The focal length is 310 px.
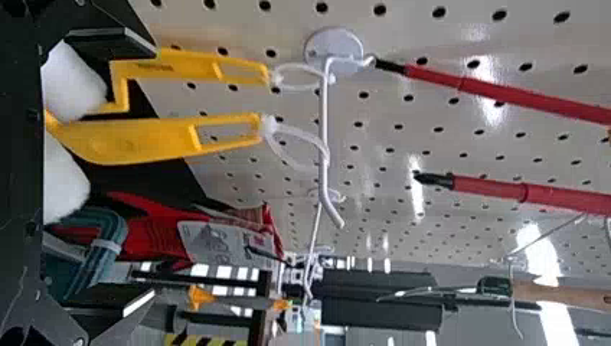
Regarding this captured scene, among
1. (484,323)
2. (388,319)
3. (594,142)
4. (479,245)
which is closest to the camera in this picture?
(594,142)

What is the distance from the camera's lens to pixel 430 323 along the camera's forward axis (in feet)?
5.758

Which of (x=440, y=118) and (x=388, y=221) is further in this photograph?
(x=388, y=221)

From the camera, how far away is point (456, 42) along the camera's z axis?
16.6 centimetres

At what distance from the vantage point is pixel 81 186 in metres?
0.188

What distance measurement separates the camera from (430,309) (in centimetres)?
176.2

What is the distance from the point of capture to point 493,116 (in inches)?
8.34

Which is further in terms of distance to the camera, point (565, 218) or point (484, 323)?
point (484, 323)

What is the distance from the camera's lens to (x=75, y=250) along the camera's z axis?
1.052 ft

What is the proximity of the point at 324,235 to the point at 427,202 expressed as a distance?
16.3 centimetres

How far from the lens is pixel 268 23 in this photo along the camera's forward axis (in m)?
0.167

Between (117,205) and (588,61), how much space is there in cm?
34.7

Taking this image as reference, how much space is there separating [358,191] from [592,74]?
0.196m

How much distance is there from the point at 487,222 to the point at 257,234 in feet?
0.872

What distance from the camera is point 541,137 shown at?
8.88 inches

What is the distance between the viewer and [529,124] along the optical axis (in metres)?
0.215

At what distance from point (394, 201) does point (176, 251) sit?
0.230 meters

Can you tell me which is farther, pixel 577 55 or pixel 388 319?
pixel 388 319

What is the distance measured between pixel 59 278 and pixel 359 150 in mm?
337

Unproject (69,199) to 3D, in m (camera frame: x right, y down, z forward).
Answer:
(-0.137, 0.016, 0.179)

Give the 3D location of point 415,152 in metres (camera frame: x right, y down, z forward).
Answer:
(0.090, -0.016, 0.254)

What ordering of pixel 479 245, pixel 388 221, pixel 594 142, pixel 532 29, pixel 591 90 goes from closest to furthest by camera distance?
1. pixel 532 29
2. pixel 591 90
3. pixel 594 142
4. pixel 388 221
5. pixel 479 245

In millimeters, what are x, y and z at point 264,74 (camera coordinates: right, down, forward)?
(-23, -54, 172)
